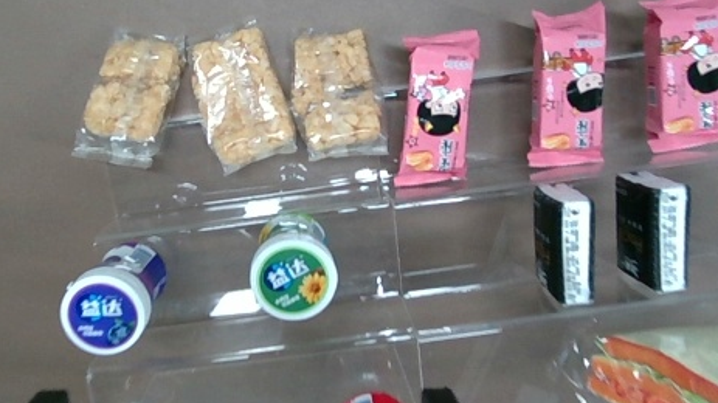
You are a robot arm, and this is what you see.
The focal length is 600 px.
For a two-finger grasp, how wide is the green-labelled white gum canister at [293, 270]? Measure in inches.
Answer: 2.1 in
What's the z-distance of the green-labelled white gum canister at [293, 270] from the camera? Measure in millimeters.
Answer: 377 mm
